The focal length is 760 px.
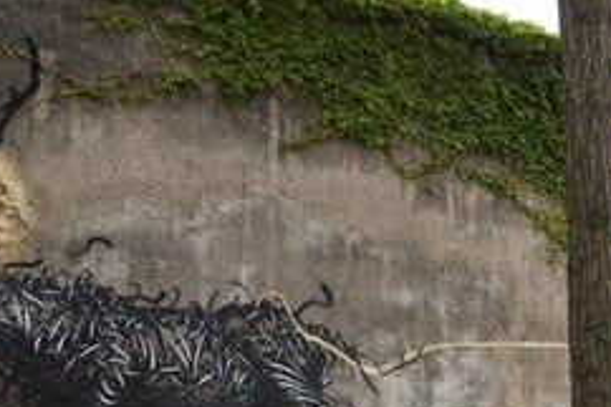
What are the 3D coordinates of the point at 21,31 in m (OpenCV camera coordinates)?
(-1.54, -0.93, 4.72)

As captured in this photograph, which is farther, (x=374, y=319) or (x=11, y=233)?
(x=374, y=319)

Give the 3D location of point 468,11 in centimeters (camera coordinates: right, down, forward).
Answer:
(130, -151, 609)

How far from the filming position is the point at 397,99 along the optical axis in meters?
5.68

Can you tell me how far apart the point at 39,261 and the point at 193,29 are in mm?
1739

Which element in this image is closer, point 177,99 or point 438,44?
point 177,99

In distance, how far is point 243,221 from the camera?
5007mm

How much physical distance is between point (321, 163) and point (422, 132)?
2.92 feet

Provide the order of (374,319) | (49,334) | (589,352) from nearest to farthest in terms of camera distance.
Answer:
(589,352) → (49,334) → (374,319)

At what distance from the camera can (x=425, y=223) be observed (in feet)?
18.5

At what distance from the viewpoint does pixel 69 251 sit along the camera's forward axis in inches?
179

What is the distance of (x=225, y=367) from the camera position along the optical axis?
4.72 m

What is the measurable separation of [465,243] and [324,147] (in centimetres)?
134

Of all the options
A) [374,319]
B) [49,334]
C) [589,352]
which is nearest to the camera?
[589,352]

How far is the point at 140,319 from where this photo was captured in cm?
462

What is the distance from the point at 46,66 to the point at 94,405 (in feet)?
6.33

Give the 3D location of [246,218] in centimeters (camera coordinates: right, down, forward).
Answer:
(-36, 11, 502)

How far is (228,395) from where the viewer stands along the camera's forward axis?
471cm

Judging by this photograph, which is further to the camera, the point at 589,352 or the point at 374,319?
the point at 374,319

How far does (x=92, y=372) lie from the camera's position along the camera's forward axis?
14.6 feet

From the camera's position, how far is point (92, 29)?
16.1ft

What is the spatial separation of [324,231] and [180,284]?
1.04 m

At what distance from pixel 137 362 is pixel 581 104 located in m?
3.00
